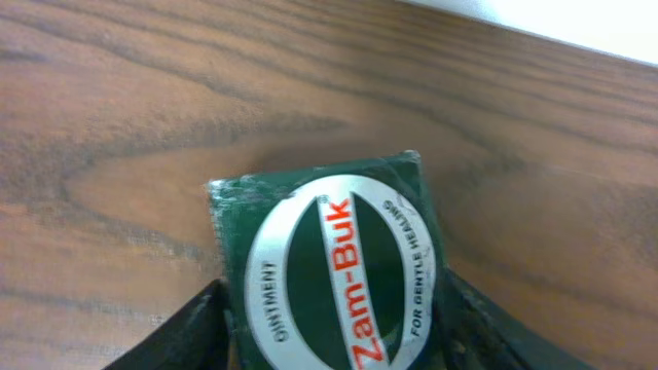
* **EE-frame vertical error the dark green Zam-Buk box at 327,229:** Up: 2.7 cm.
